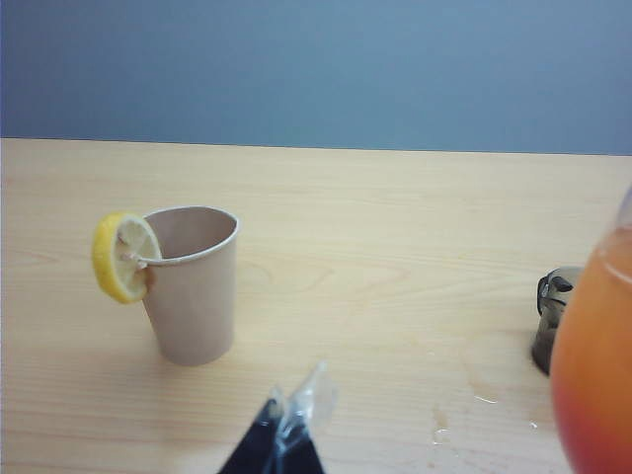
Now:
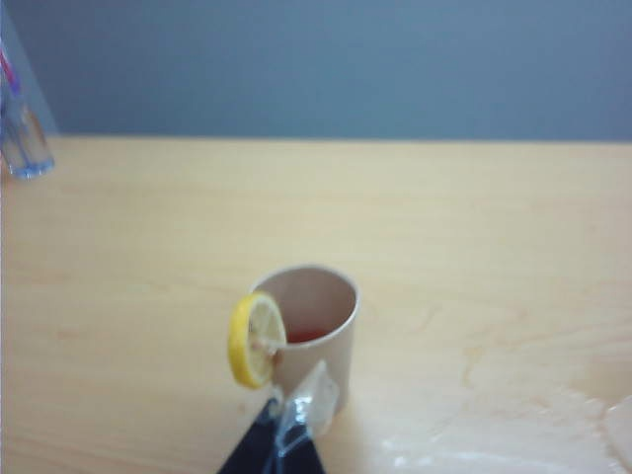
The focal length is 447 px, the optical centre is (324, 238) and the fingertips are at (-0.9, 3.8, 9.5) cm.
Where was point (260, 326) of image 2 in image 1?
[133, 243]
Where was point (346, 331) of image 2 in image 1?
[222, 253]
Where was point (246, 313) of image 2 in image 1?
[115, 223]
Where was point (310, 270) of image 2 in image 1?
[196, 208]
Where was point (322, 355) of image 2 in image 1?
[196, 274]
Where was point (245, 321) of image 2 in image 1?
[113, 229]
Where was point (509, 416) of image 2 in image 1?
[382, 349]
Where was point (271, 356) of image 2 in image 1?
[141, 270]
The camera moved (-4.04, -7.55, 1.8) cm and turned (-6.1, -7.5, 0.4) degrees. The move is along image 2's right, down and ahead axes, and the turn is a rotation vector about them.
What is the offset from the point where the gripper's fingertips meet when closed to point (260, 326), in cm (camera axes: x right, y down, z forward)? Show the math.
In image 1: (133, 243)
Lens distortion: small
Corrected for the turn = (133, 243) rotated by (6.1, 7.5, -0.4) degrees = (198, 197)
Parallax in y = 197 − 326 = -129 px
Pixels from centre = 197 − 238 = -41 px
Depth = (focal length × move down − pixels from centre × move ahead) ÷ parallax = (447 × (-7.55) − (-41) × 1.8) ÷ (-129) = (-3374.85 − (-73.8)) ÷ (-129) = -3301.05 ÷ (-129) = 25.6 cm
Right of the camera = (x − centre x) × depth ÷ focal length = (260 − 324) × 25.6 ÷ 447 = -3.7 cm
Down from the camera = (y − centre y) × depth ÷ focal length = (326 − 238) × 25.6 ÷ 447 = 5.0 cm
From the fingertips = (right, down, depth) − fingertips = (-3.7, 5.0, 25.6) − (-0.9, 3.8, 9.5) = (-2.8, 1.2, 16.1) cm
Between the fingers? no
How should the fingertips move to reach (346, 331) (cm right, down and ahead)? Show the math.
In image 1: (222, 253)
Lens distortion: small
Corrected for the turn = (222, 253) rotated by (6.1, 7.5, -0.4) degrees = (282, 206)
Parallax in y = 206 − 331 = -125 px
Pixels from centre = 206 − 238 = -32 px
Depth = (focal length × move down − pixels from centre × move ahead) ÷ parallax = (447 × (-7.55) − (-32) × 1.8) ÷ (-125) = (-3374.85 − (-57.6)) ÷ (-125) = -3317.25 ÷ (-125) = 26.5 cm
Right of the camera = (x − centre x) × depth ÷ focal length = (346 − 324) × 26.5 ÷ 447 = 1.3 cm
Down from the camera = (y − centre y) × depth ÷ focal length = (331 − 238) × 26.5 ÷ 447 = 5.5 cm
From the fingertips = (right, down, depth) − fingertips = (1.3, 5.5, 26.5) − (-0.9, 3.8, 9.5) = (2.2, 1.7, 17.0) cm
Between the fingers? no
